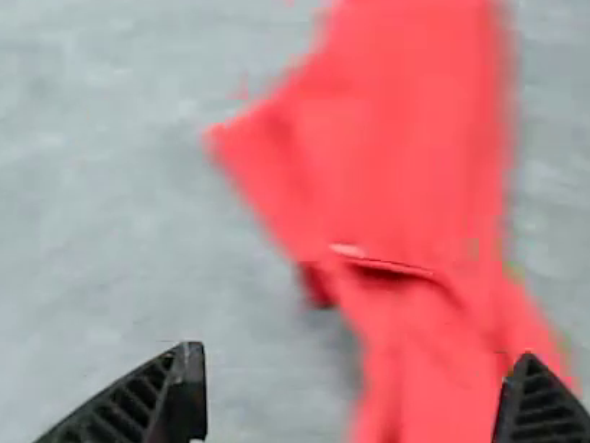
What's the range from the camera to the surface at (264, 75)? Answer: ~34.2 centimetres.
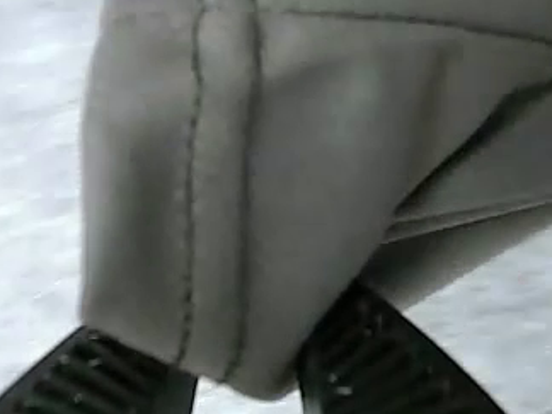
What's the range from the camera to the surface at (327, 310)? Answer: ~12.0 centimetres.
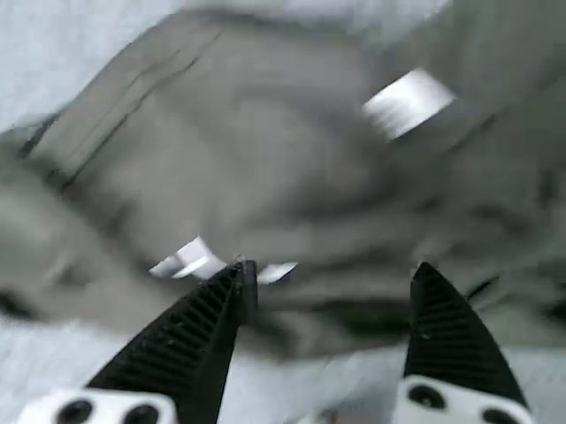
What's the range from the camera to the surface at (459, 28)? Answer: ~14.6 centimetres.
